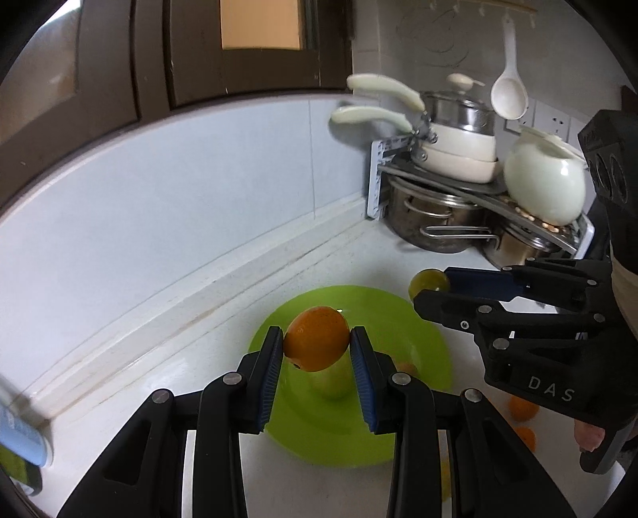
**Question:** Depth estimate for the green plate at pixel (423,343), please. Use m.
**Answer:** It's about 0.252 m away.

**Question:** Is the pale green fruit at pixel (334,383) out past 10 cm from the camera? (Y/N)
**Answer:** Y

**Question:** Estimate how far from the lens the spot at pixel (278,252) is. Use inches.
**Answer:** About 14.3 in.

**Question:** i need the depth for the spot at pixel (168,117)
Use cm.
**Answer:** 21.8 cm from the camera.

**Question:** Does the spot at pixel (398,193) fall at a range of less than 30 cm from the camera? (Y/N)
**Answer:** N

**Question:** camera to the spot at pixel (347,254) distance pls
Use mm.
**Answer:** I'd estimate 408 mm.

